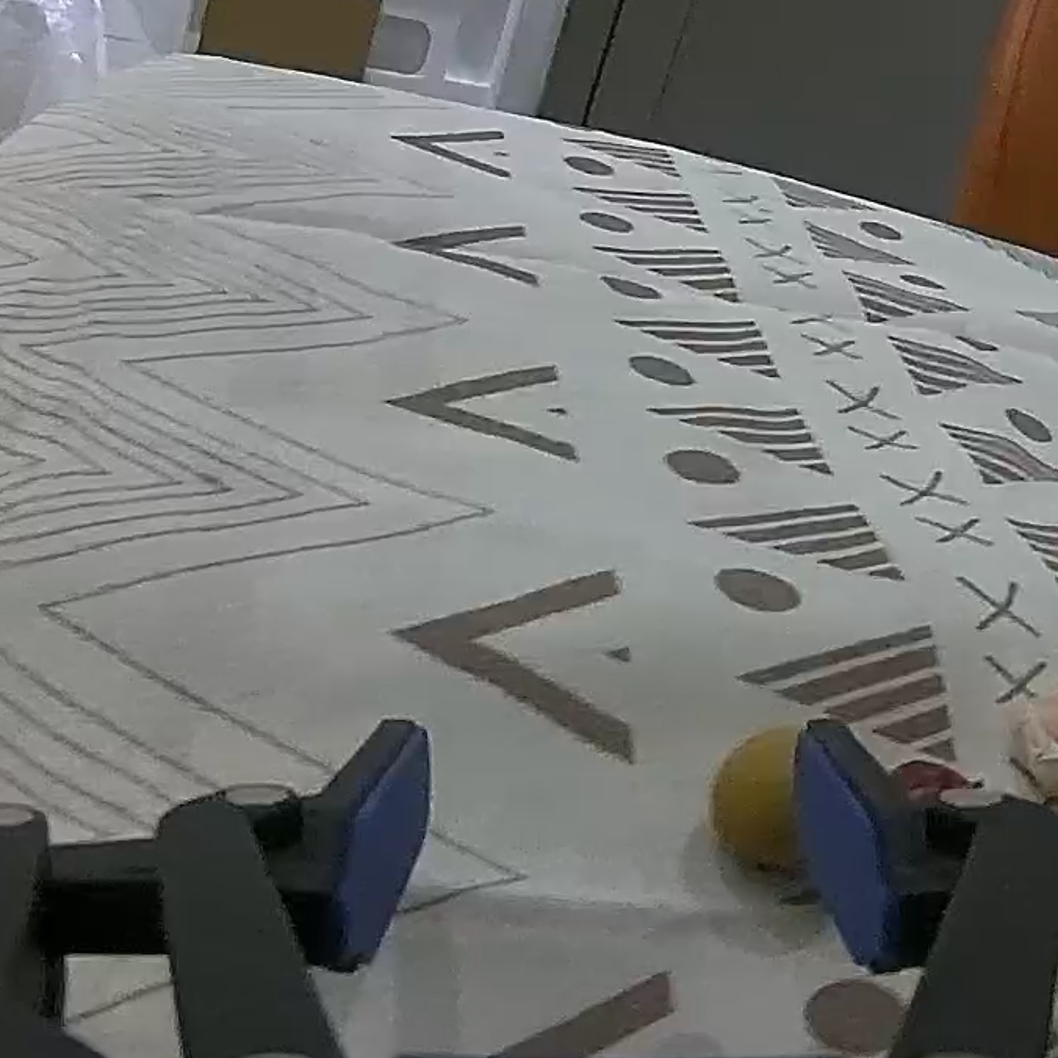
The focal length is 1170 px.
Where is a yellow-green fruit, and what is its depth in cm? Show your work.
Pixel: (755, 783)
Edges: (754, 733), (754, 866)
Apparent size = 866 − 733 = 133 px
Physical size ≈ 2.2 cm
Distance = focal length × physical size / apparent size = 1170 × 2.2 / 133 = 19.4 cm
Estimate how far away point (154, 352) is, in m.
0.25
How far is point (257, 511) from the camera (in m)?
0.22
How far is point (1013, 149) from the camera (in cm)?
64.9
